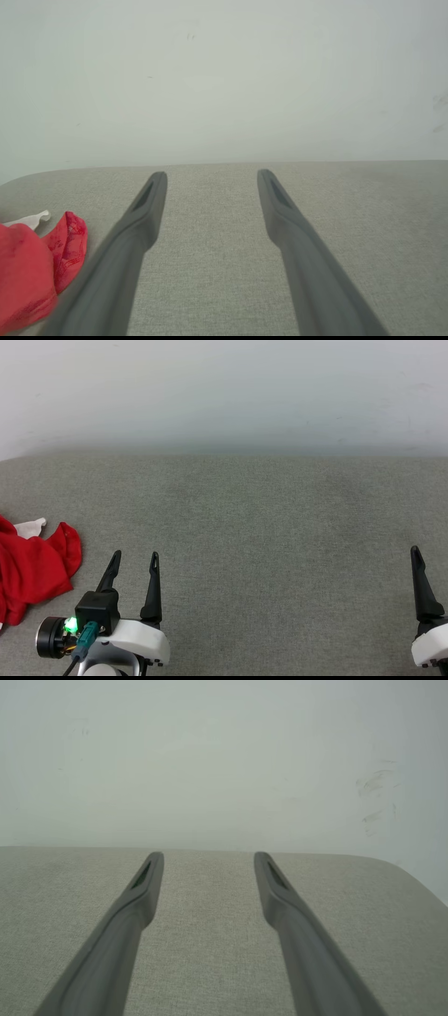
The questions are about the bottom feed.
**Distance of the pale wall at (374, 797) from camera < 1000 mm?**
yes

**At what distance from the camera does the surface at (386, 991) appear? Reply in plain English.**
240 mm, roughly.

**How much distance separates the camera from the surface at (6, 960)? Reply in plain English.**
That's 245 mm.

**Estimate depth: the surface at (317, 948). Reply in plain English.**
64 mm from the camera.

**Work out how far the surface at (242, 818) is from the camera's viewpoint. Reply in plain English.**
I'd estimate 645 mm.

